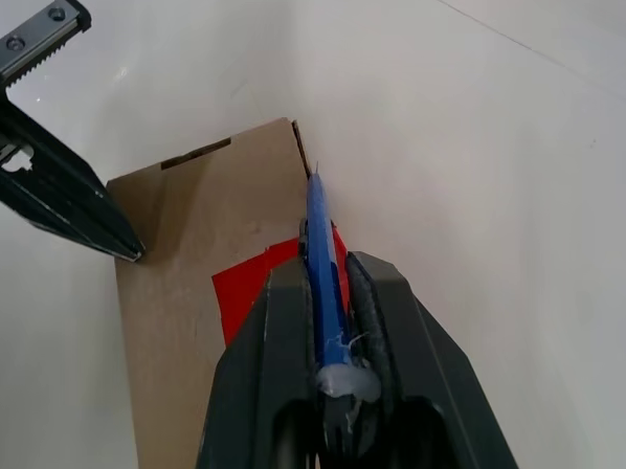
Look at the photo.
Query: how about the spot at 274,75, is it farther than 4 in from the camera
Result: yes
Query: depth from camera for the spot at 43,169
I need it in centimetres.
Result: 15.3 cm
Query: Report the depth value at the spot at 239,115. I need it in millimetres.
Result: 261 mm
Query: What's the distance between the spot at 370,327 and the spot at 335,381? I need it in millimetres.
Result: 12 mm
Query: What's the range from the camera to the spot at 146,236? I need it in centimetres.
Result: 16.7 cm
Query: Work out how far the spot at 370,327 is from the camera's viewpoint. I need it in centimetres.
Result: 6.9 cm
